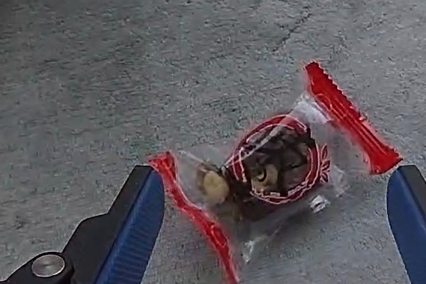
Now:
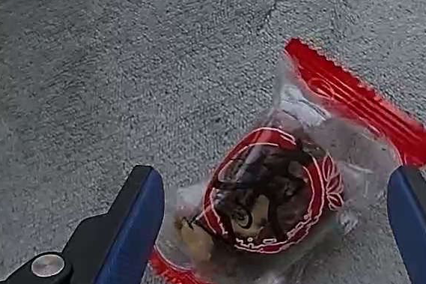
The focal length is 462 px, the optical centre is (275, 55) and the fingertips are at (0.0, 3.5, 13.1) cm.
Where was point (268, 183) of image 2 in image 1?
[282, 153]
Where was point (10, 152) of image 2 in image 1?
[60, 103]
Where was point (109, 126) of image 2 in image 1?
[148, 99]
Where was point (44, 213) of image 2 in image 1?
[81, 156]
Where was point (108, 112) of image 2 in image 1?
[149, 88]
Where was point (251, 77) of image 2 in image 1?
[264, 84]
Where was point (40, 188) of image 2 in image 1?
[81, 135]
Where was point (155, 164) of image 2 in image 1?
[180, 133]
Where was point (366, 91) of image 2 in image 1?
[354, 110]
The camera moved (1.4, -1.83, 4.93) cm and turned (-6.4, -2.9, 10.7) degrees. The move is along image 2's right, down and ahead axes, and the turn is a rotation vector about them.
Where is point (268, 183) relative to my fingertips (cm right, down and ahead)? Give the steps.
Same point in image 1: (282, 153)
Lens distortion: small
Corrected for the turn = (282, 153) rotated by (6.4, 2.9, -10.7) degrees = (318, 95)
Shift in y = 95 - 183 = -88 px
Pixels from centre = 95 - 55 = 40 px
Depth = (focal length * move down - pixels from centre * move ahead) / shift = (462 * (-1.83) - 40 * 4.93) / (-88) = (-845.46 - 197.2) / (-88) = -1042.66 / (-88) = 11.8 cm
Right of the camera = (x - centre x) * depth / focal length = (268 - 275) * 11.8 / 462 = -0.2 cm
Down from the camera = (y - centre y) * depth / focal length = (183 - 55) * 11.8 / 462 = 3.3 cm
Offset = (right, down, depth) - fingertips = (-0.2, 3.3, 11.8) - (0.0, 3.5, 13.1) = (-0.2, -0.2, -1.3) cm
Between the fingers? yes
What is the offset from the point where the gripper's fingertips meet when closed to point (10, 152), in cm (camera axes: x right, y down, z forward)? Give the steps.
Same point in image 1: (60, 103)
Lens distortion: too large to triangulate
Depth ~ 14.4 cm
Right of the camera ~ -9.5 cm
Down from the camera ~ 3.5 cm
Offset = (right, down, depth) - fingertips = (-9.5, 3.5, 14.4) - (0.0, 3.5, 13.1) = (-9.5, 0.0, 1.3) cm
Between the fingers? no
